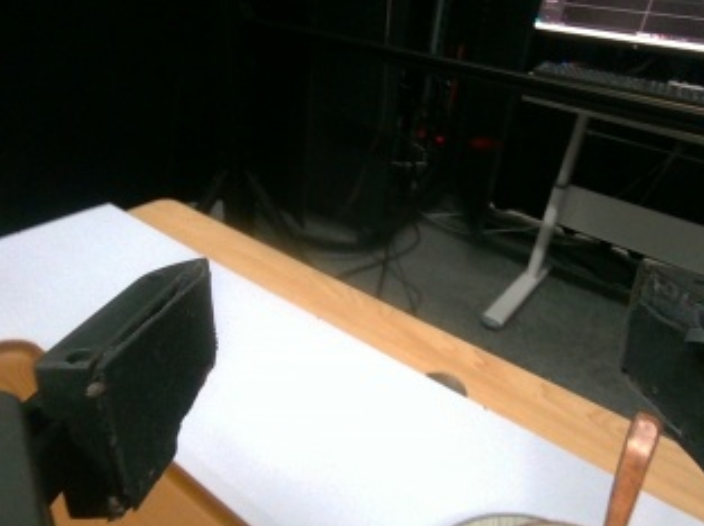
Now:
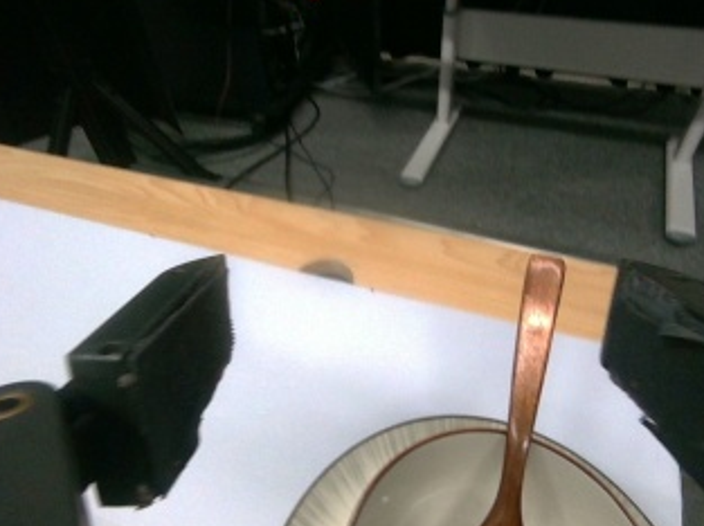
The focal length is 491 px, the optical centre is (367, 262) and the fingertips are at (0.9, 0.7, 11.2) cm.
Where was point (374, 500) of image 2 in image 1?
out of view
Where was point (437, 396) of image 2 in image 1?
[534, 504]
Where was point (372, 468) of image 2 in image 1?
out of view
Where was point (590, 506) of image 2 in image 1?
out of view
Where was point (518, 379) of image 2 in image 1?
[615, 495]
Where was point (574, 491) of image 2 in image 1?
out of view
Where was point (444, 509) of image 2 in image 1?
out of view
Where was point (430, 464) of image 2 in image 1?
out of view
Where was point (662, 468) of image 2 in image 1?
out of view
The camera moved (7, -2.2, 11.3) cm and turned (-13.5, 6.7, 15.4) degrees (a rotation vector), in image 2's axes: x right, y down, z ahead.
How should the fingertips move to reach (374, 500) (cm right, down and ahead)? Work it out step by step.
In image 1: out of view, so can't triangulate
Depth by eye ≈ 19.5 cm
Right of the camera = (x - centre x) * depth / focal length = (374 - 367) * 19.5 / 491 = 0.3 cm
Down from the camera = (y - centre y) * depth / focal length = (500 - 262) * 19.5 / 491 = 9.5 cm
Offset = (right, down, depth) - fingertips = (0.3, 9.5, 19.5) - (0.9, 0.7, 11.2) = (-0.6, 8.8, 8.3) cm
Between the fingers? no
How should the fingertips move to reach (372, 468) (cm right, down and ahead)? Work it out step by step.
In image 1: out of view, so can't triangulate
Depth by eye ≈ 24.6 cm
Right of the camera = (x - centre x) * depth / focal length = (372 - 367) * 24.6 / 491 = 0.3 cm
Down from the camera = (y - centre y) * depth / focal length = (468 - 262) * 24.6 / 491 = 10.3 cm
Offset = (right, down, depth) - fingertips = (0.3, 10.3, 24.6) - (0.9, 0.7, 11.2) = (-0.6, 9.6, 13.4) cm
Between the fingers? no
